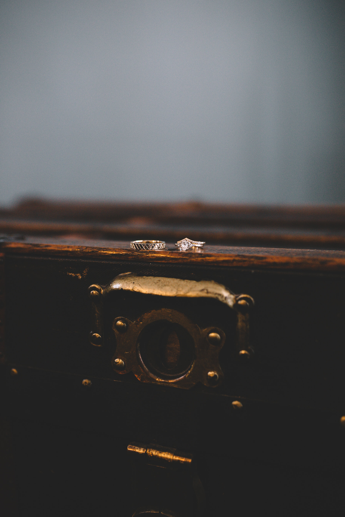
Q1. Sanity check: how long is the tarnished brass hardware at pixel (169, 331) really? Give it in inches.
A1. Somewhere around 3.6 inches.

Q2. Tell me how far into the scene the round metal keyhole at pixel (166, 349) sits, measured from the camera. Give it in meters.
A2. The camera is 0.231 meters from the round metal keyhole at pixel (166, 349).

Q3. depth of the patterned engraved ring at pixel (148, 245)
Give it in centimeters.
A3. 22.6 centimeters.

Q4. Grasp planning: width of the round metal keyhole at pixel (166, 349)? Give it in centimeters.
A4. I'd say 3.7 centimeters.

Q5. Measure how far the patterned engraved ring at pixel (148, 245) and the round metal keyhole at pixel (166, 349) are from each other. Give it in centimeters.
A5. 6.4 centimeters or so.

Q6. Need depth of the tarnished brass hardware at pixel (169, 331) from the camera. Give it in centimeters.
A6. It's about 22.9 centimeters away.

